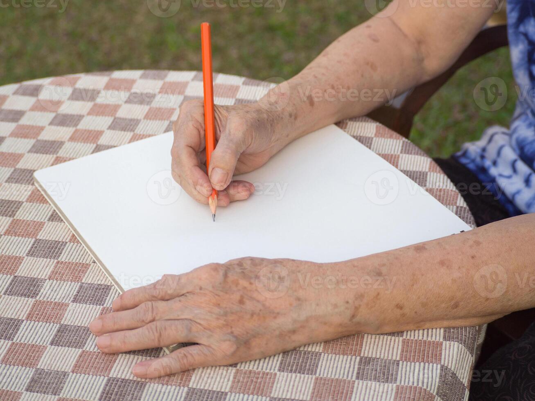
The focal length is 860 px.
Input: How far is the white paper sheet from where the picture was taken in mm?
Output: 657
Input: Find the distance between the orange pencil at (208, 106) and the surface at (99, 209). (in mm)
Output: 118
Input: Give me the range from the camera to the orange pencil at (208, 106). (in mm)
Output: 679
